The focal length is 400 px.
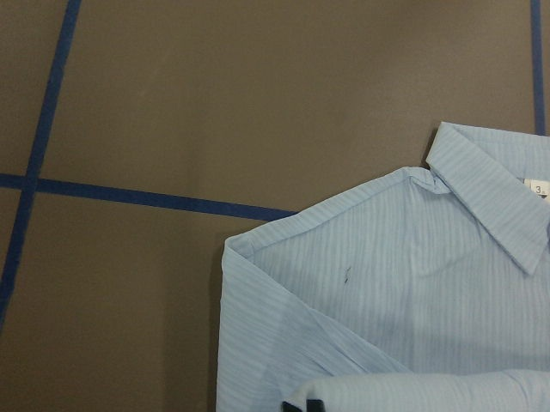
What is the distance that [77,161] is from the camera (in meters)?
0.292

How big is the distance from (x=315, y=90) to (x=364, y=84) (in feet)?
0.138

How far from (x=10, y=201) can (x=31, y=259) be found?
0.045m

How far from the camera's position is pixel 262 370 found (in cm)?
27.5

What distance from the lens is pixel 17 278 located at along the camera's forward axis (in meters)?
0.273

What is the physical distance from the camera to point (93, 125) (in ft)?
0.980

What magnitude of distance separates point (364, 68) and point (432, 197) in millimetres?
121

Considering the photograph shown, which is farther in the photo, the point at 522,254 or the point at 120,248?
the point at 522,254

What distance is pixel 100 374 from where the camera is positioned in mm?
267

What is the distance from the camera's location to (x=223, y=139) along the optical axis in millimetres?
308

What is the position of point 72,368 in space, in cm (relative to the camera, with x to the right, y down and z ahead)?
(-13.5, 10.7, 26.6)

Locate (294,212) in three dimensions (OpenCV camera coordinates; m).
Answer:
(0.014, 0.003, 0.303)

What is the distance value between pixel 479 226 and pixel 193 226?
0.731ft

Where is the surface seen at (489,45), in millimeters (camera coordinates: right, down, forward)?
(189, -144, 352)

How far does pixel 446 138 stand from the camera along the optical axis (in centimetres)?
32.5

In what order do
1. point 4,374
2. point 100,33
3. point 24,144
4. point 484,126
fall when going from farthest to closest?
1. point 484,126
2. point 100,33
3. point 24,144
4. point 4,374

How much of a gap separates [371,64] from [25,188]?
284 mm

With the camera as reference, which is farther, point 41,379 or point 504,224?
point 504,224

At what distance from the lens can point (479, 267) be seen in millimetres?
309

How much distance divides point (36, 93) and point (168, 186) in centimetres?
12.2

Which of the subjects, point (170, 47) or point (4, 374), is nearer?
point (4, 374)

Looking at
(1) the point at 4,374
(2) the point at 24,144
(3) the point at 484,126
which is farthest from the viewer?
(3) the point at 484,126

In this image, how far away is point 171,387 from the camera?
10.66 inches
